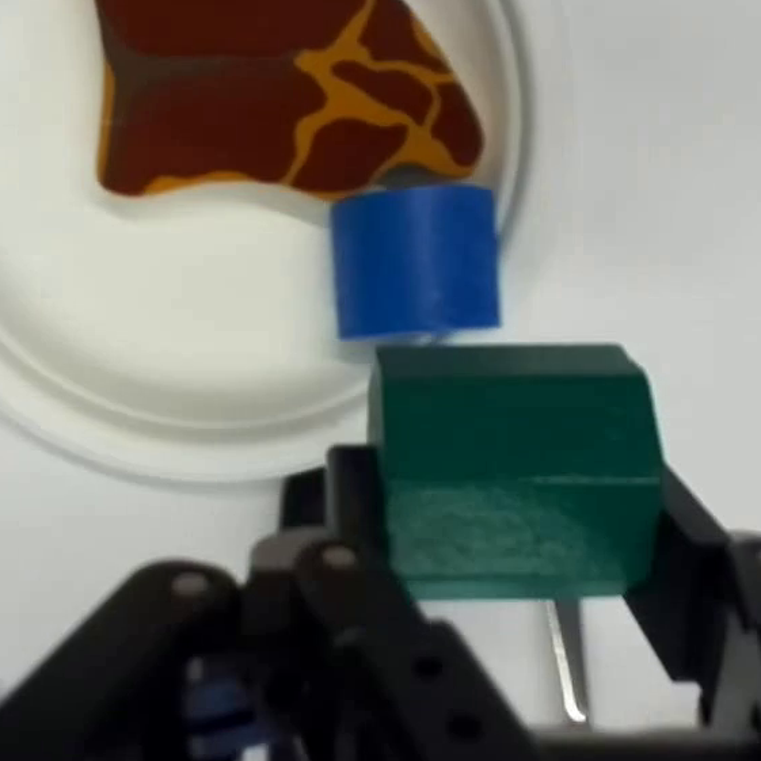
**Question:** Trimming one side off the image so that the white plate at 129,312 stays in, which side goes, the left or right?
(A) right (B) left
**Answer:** (A)

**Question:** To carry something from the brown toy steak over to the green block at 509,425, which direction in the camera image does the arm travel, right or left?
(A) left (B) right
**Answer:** (B)

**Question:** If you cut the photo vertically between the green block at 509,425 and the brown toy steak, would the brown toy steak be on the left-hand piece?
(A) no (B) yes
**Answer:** (B)

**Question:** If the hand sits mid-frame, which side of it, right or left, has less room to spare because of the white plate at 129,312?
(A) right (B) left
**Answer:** (B)

